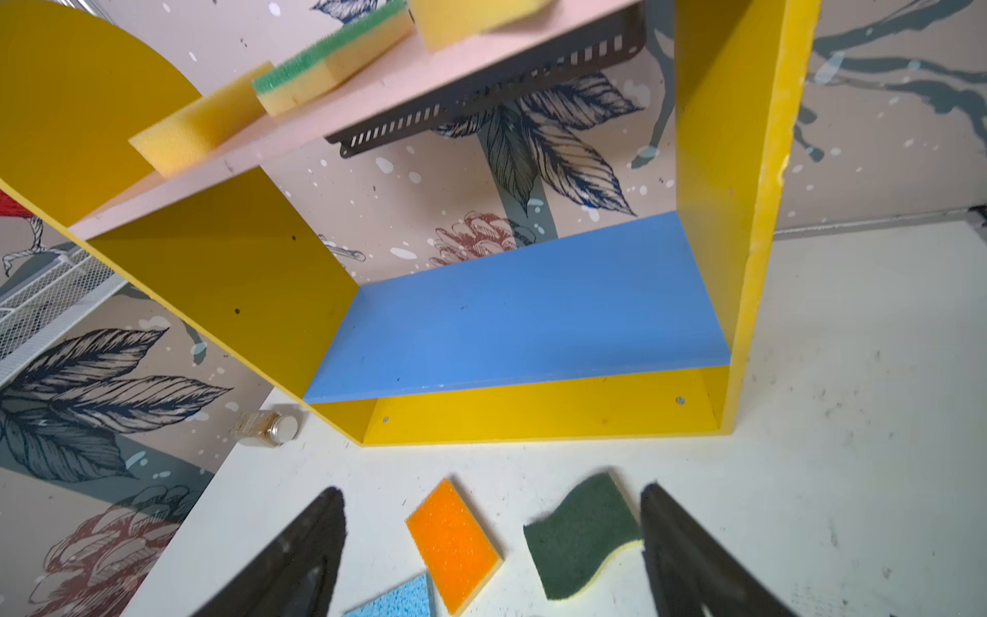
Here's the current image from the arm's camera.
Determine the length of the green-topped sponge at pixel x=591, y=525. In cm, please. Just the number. 11.1
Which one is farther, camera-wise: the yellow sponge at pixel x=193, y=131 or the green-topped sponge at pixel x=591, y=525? green-topped sponge
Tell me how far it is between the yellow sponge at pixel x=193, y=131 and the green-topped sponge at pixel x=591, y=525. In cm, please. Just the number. 46.5
